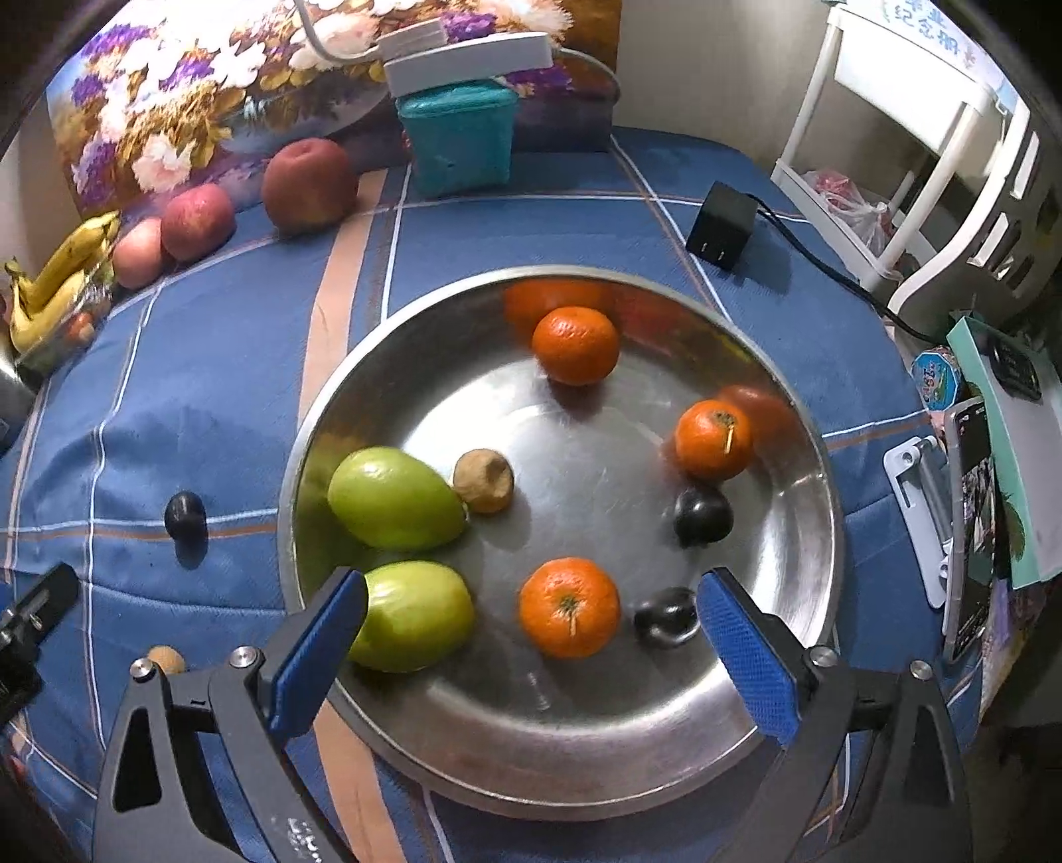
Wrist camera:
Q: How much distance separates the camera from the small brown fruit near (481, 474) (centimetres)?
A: Approximately 15.4 cm
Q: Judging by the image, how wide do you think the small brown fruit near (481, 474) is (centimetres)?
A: Approximately 2.3 cm
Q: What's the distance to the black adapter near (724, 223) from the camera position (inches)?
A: Approximately 8.3 in
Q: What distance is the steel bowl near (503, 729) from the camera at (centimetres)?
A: Approximately 13.2 cm
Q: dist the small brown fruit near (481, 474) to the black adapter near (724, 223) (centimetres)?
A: Approximately 22.2 cm
